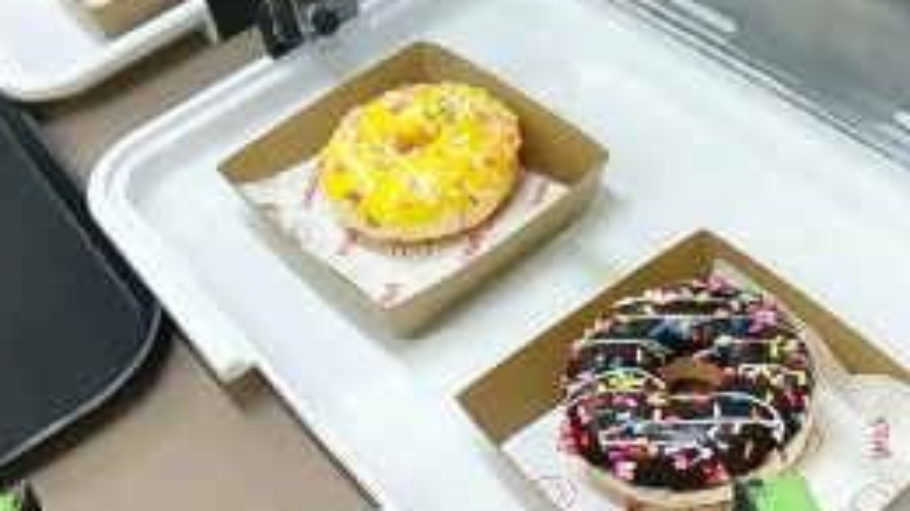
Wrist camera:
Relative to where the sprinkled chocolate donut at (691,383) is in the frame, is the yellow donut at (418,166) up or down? Up.
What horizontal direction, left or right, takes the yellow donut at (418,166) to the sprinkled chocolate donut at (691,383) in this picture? Right.
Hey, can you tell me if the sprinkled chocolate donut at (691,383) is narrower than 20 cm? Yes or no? Yes.
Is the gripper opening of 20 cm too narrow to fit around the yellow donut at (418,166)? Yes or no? No.
